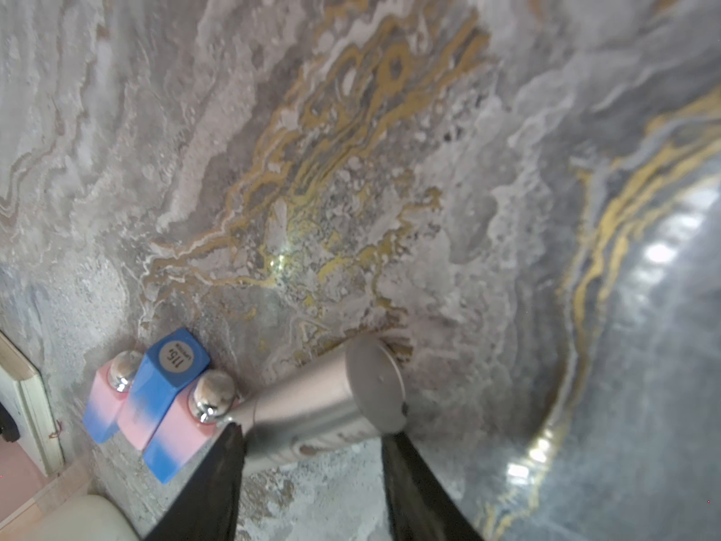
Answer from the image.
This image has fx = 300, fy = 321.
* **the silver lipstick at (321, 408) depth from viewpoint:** 7.8 centimeters
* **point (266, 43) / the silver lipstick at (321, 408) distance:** 8.8 centimeters
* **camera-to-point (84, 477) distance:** 27.9 centimeters
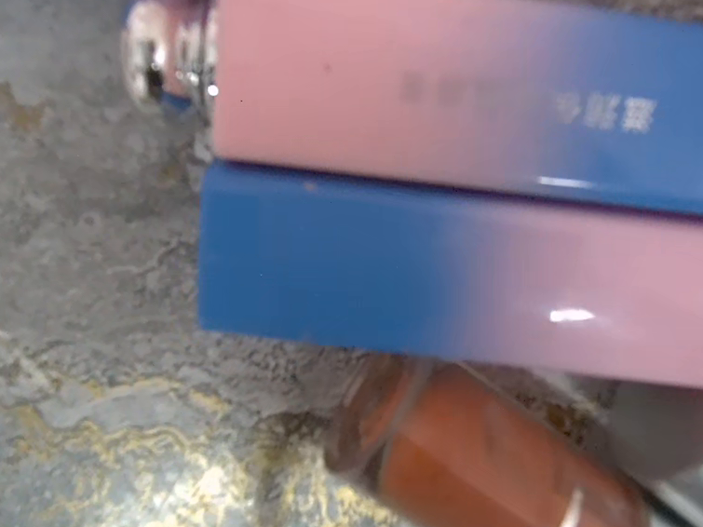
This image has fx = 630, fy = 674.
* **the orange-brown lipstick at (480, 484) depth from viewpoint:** 8.2 centimeters
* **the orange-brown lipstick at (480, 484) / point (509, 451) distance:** 0.6 centimeters
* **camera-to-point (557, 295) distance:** 7.4 centimeters
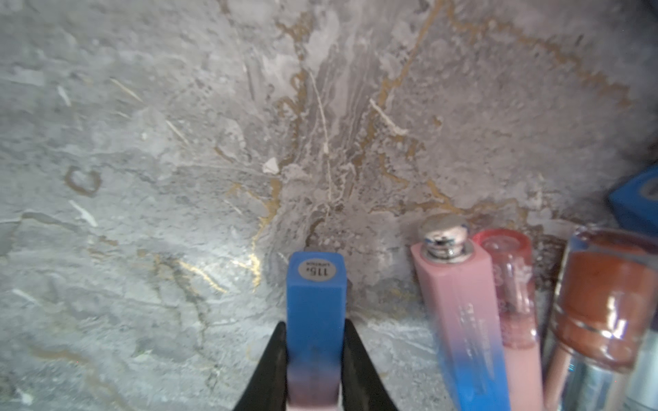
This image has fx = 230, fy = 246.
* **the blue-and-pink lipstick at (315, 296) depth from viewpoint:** 7.4 centimeters
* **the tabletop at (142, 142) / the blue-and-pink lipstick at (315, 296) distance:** 8.4 centimeters
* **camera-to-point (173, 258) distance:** 10.1 centimeters
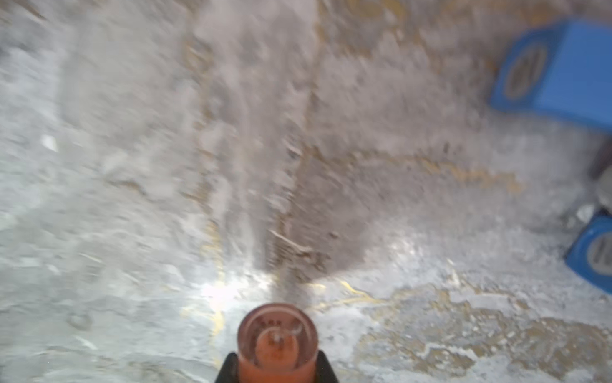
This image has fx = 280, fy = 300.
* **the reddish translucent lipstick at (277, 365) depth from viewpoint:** 7.0 centimeters
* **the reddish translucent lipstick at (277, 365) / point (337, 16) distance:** 9.6 centimeters
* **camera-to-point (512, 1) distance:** 9.0 centimeters
